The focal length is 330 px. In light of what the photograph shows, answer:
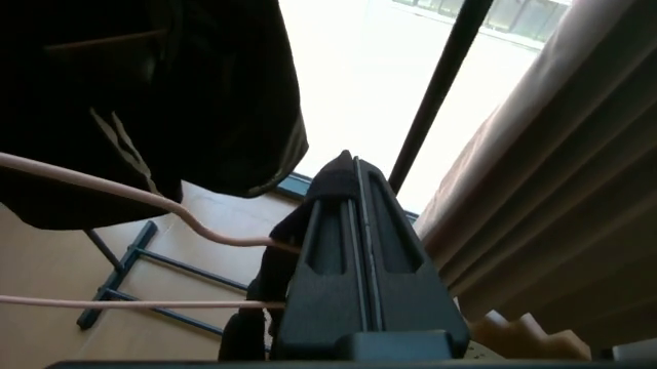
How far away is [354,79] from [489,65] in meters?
0.377

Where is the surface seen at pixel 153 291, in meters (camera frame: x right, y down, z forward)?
(-0.628, 0.388, 1.183)

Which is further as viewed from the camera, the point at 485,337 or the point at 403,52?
the point at 485,337

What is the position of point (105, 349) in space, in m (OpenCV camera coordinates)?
(-0.725, 0.538, 1.066)

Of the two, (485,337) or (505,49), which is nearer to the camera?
(505,49)

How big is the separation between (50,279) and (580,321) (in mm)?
1847

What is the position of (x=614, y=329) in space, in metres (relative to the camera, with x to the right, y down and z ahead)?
(0.937, 0.483, 1.095)

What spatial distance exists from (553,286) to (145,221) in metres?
1.449

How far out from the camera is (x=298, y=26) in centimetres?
97.2

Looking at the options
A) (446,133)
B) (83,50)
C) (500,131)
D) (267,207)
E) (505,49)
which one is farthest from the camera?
(267,207)

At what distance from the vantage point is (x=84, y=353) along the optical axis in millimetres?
1052

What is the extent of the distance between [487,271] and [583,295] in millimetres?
335

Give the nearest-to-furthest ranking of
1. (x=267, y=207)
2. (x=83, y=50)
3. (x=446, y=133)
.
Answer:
(x=83, y=50)
(x=446, y=133)
(x=267, y=207)

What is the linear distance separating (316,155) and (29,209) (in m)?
0.952

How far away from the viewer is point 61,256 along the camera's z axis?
1222 mm

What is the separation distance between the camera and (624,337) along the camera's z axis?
1.095m

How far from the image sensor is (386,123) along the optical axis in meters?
1.124

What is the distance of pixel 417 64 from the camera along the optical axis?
93.1 cm

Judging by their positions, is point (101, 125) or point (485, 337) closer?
point (101, 125)

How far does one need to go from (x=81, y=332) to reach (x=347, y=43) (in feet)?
4.119

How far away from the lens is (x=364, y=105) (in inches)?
43.14

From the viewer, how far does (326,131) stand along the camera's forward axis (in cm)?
124.9

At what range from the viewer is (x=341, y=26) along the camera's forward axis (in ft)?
3.046
